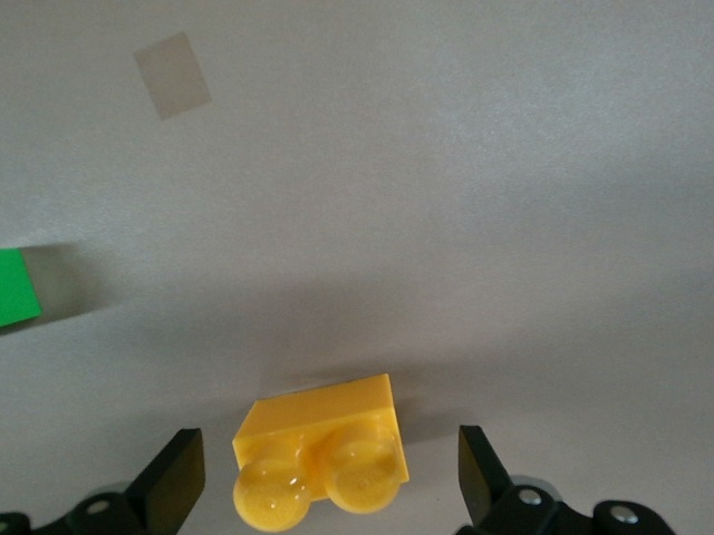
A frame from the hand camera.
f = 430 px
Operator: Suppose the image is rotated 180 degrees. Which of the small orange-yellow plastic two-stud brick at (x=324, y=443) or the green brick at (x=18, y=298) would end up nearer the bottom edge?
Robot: The green brick.
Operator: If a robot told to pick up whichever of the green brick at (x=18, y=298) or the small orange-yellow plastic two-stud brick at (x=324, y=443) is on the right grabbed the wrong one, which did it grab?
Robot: The green brick.
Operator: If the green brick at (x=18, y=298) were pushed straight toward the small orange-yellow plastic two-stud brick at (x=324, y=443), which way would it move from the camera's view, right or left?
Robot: Right.
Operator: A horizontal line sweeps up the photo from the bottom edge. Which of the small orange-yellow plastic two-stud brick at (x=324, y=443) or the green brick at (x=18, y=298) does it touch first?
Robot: The small orange-yellow plastic two-stud brick.
